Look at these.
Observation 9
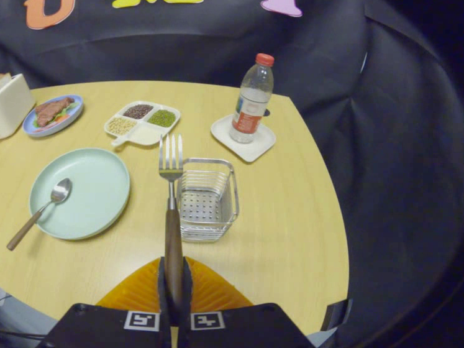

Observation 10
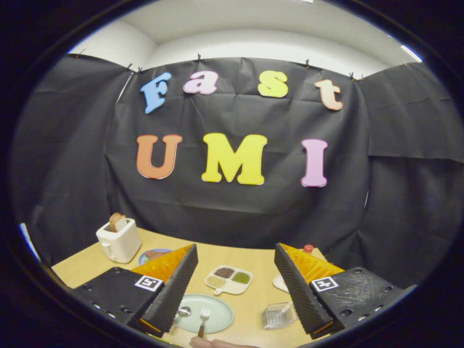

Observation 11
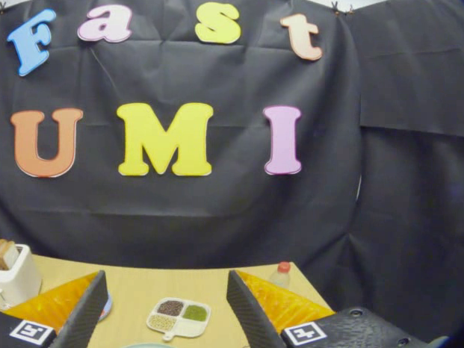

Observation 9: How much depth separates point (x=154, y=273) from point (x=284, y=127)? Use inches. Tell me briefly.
Something like 16.8 inches.
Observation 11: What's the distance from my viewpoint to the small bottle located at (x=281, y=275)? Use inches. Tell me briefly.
Close to 20.6 inches.
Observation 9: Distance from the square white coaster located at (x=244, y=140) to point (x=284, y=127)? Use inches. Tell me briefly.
Roughly 6.6 inches.
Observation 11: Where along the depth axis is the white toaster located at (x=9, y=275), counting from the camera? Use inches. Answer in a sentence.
I'd say 12.9 inches.
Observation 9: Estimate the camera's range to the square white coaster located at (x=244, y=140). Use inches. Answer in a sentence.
It's roughly 17.1 inches from the lens.
